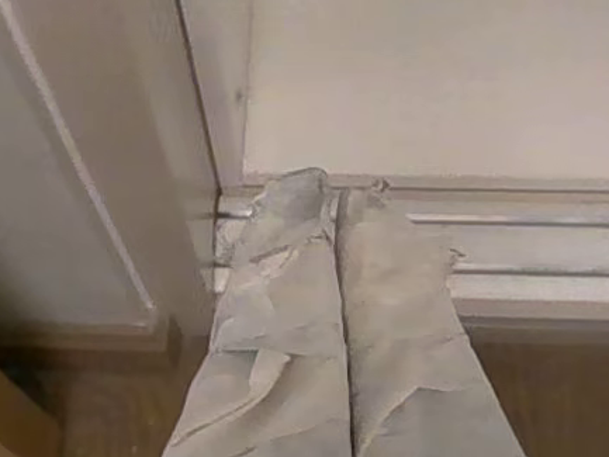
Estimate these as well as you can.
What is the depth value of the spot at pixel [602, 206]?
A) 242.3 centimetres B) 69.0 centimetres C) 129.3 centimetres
B)
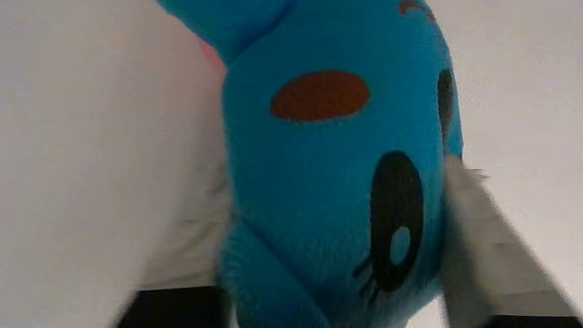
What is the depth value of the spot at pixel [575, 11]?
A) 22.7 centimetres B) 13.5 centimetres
A)
